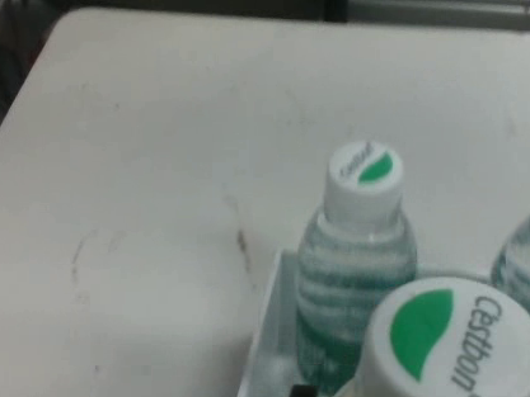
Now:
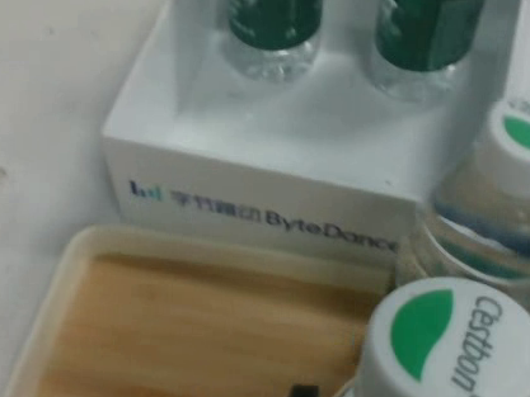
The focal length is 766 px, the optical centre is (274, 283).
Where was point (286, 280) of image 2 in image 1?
out of view
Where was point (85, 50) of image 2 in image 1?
[140, 394]
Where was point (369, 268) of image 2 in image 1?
out of view
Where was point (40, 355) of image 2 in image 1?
out of view
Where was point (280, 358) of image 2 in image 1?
out of view
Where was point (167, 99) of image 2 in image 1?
out of view
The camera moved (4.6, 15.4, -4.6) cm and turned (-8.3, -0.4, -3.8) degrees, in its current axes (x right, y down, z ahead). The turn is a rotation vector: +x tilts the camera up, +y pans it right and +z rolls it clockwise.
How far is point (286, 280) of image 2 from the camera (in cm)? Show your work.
Match in image 1: out of view, so can't triangulate
Estimated depth ≈ 43.1 cm
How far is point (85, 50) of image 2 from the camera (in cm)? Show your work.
Match in image 1: (140, 394)
Lens distortion: small
With the camera's turn undone = (140, 394) rotated by (8.3, 0.4, 3.8) degrees = (143, 273)
Shift in y = 273 - 50 = 223 px
Pixels from centre = 273 - 283 = -10 px
Depth = (focal length * move down - pixels from centre * move ahead) / shift = (766 * 15.4 - (-10) * (-4.6)) / 223 = (11796.4 - 46) / 223 = 11750.4 / 223 = 52.7 cm
